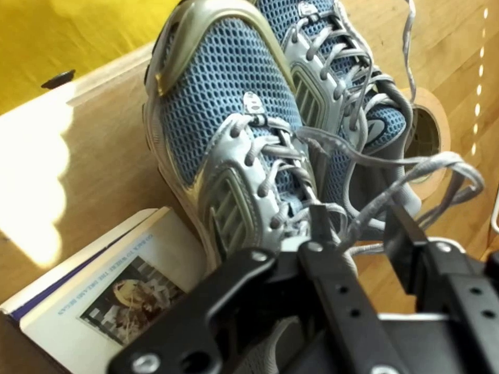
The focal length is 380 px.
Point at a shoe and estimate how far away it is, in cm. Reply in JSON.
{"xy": [221, 114], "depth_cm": 20.2}
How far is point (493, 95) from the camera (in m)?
0.57
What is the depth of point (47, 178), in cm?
25.2
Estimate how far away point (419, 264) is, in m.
0.13
